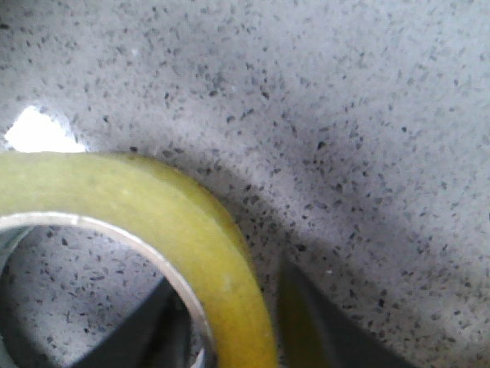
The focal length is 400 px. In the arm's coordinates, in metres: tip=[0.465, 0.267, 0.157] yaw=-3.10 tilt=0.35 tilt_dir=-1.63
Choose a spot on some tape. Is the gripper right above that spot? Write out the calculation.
Tape: pixel (130, 197)
Spot straight below the gripper: (235, 298)
Error right in the picture: about -0.024 m
Error up in the picture: about 0.031 m
Picture right, in the arm's axes = (cos(yaw), sin(yaw)) = (cos(-3.10), sin(-3.10)) = (-0.999, -0.042)
Picture up, in the arm's axes = (-sin(yaw), cos(yaw)) = (0.042, -0.999)
Move = error right * picture right + error up * picture up = -0.024 * (-0.999, -0.042) + 0.031 * (0.042, -0.999) = (0.025, -0.030) m
Target = tip + move = (0.465, 0.267) + (0.025, -0.030) = (0.490, 0.237) m
Distance to move = sqrt(0.025^2 + (-0.030)^2) = 0.039 m
Lined up (within 0.02 m)? 0.039 >= 0.02, so no
